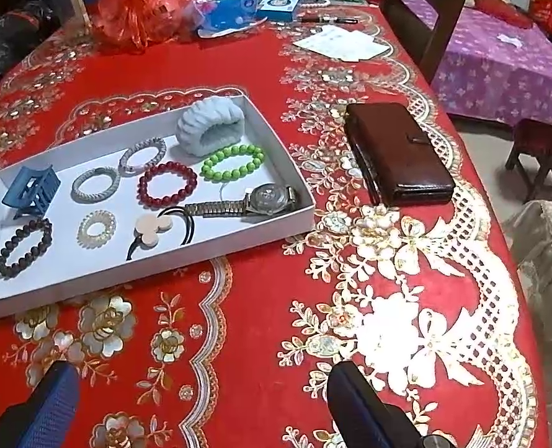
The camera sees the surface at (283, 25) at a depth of 72 cm.
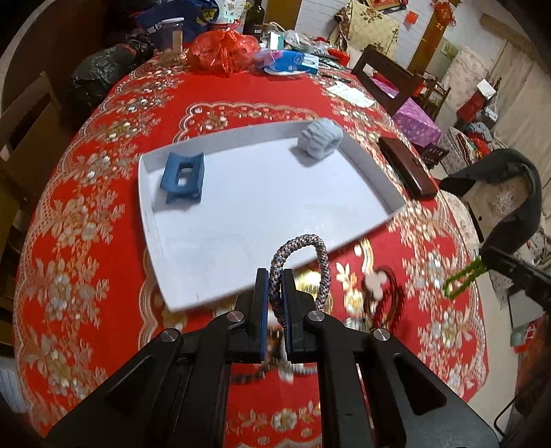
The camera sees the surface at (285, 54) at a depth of 47 cm.
